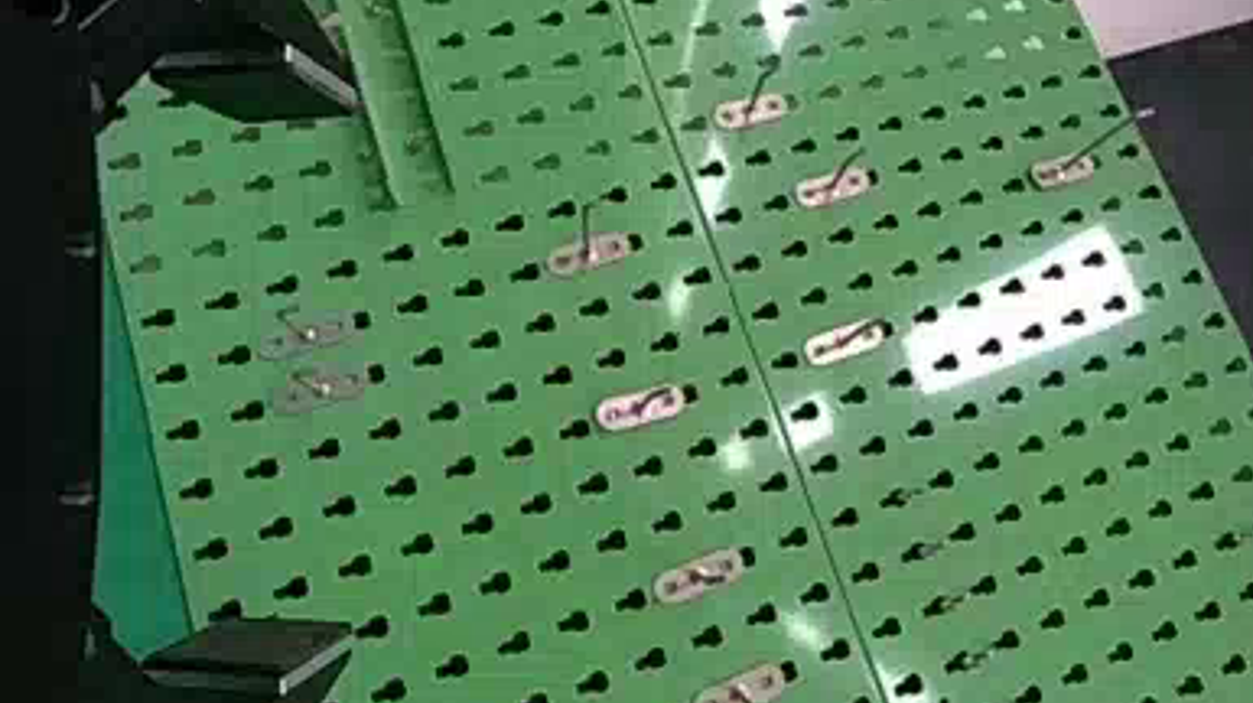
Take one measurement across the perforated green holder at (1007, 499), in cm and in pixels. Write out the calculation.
Real size ≈ 96.4 cm
Opposite edges: (141, 361), (1248, 361)
Size in pixels = 1248 - 141 = 1107 px
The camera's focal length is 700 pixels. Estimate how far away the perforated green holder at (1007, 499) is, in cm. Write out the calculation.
Depth = focal length · real size / size in pixels = 700 · 96.4 / 1107 = 61.0 cm
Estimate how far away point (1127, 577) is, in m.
0.599
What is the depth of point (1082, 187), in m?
0.680
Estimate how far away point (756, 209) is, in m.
0.628
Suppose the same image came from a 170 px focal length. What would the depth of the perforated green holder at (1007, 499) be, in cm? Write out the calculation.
Depth = focal length · real size / size in pixels = 170 · 96.4 / 1107 = 14.8 cm
